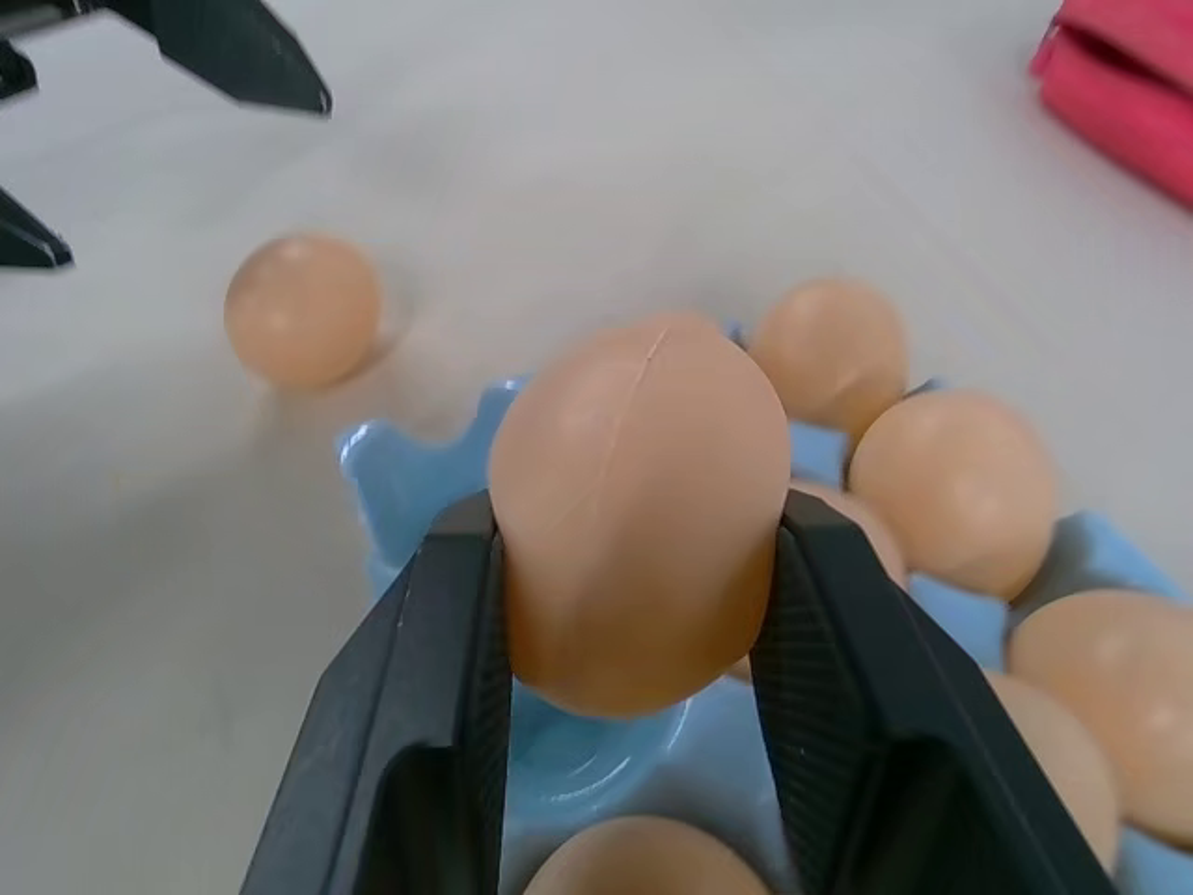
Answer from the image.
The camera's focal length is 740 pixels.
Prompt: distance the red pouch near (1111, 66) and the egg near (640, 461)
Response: 39.9 cm.

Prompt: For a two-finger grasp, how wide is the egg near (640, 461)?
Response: 3.1 cm.

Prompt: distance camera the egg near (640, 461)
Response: 7.5 cm.

